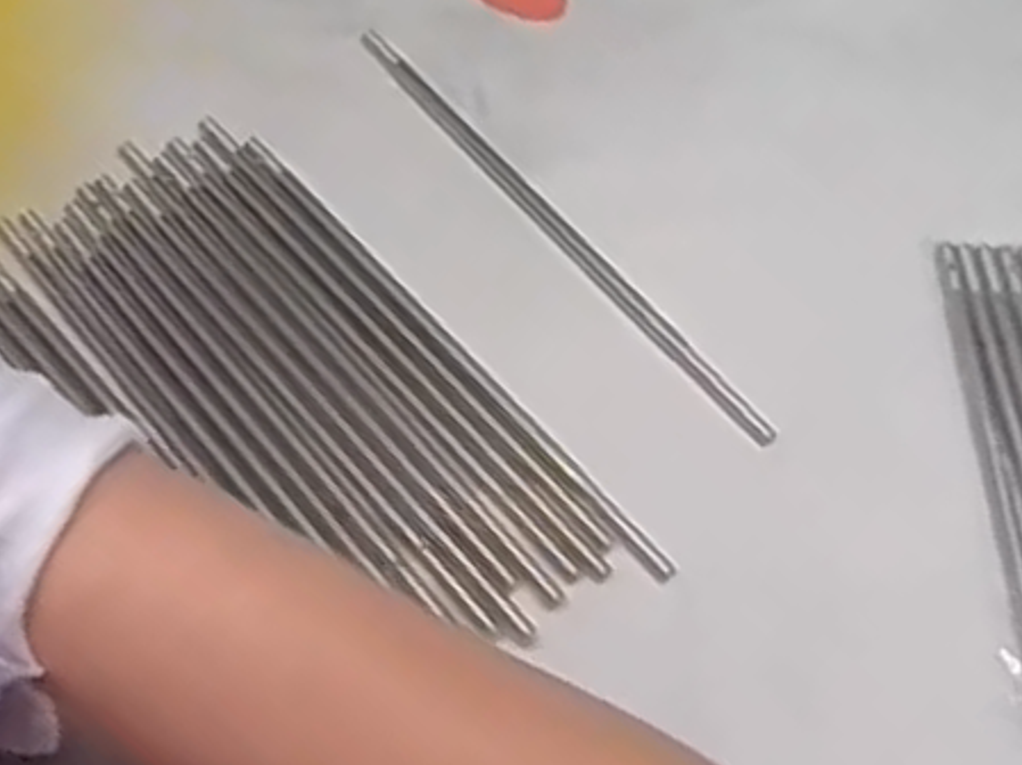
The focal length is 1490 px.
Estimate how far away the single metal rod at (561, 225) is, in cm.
44.3
